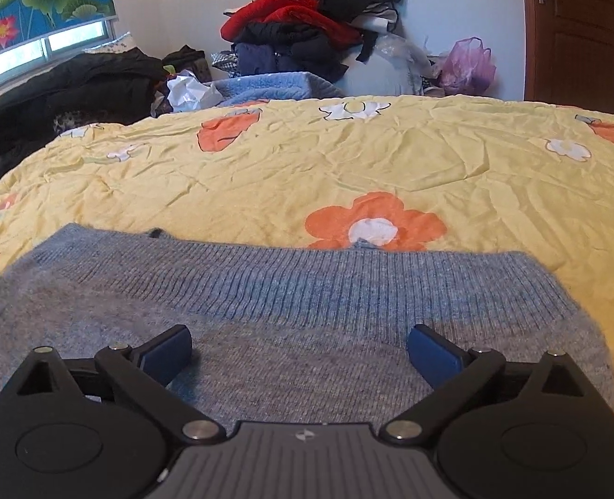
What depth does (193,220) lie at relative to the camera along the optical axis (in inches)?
10.81

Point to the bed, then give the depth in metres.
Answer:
[447,160], 0.301 metres

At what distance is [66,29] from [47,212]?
2.295 m

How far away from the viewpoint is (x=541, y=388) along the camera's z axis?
0.064 meters

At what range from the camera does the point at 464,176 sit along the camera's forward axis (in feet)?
0.894

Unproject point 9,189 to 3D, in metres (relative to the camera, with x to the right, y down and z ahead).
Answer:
(-0.569, -0.113, 0.473)

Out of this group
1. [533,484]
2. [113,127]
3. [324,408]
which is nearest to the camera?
[533,484]

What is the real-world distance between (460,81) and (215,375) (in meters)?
1.894

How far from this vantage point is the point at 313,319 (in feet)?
0.473

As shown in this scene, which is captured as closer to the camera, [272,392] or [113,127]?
[272,392]

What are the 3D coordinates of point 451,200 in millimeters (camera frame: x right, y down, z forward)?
(110, -37, 247)

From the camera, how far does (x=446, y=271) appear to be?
0.170 meters

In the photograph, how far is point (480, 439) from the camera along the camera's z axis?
52mm

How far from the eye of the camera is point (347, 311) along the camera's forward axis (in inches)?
5.78

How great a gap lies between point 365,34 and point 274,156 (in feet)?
5.215

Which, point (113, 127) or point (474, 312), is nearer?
point (474, 312)

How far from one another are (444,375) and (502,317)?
5.9 cm

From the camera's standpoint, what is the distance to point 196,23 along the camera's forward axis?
222.2cm
